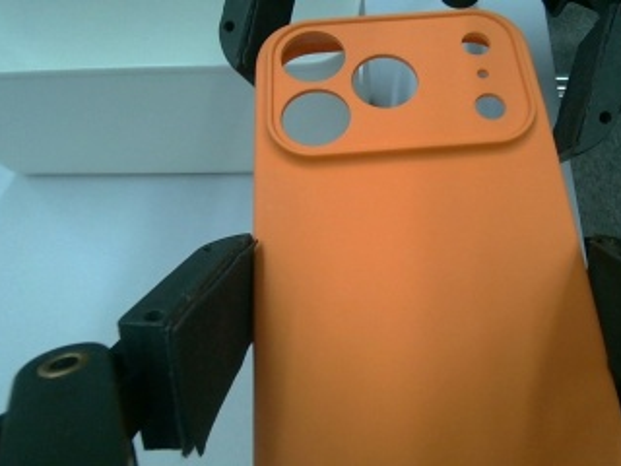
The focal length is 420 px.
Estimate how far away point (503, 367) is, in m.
0.08
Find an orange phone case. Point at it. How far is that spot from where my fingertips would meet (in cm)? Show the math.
Where the fingertips would meet: at (410, 261), depth ≈ 11.4 cm
Orange phone case: at (429, 354), depth ≈ 8.0 cm
Ahead = object depth - fingertip depth = 8.0 - 11.4 = -3.4 cm
Right of the fingertips ≈ 0.1 cm
Down from the fingertips ≈ 1.5 cm
Total distance = √(ahead² + right² + down²) = √((-3.4)² + 0.1² + 1.5²) = 3.7 cm
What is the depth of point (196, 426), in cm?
6.3
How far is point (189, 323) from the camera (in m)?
0.06
